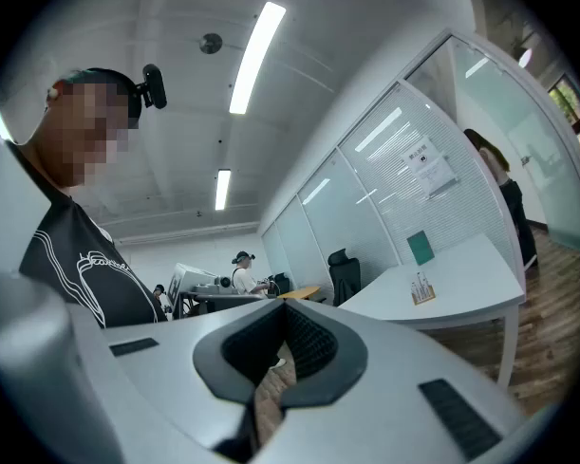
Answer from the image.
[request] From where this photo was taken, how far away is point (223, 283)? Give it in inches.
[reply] 8.7 inches
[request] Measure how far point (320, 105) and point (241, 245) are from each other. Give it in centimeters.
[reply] 386.9 centimeters
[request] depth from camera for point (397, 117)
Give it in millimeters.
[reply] 1029 millimeters
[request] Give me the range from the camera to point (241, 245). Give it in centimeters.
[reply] 415.4 centimeters
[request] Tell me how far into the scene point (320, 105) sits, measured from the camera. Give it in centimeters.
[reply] 179.5 centimeters
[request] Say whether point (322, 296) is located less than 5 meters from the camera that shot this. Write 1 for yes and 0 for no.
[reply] 1
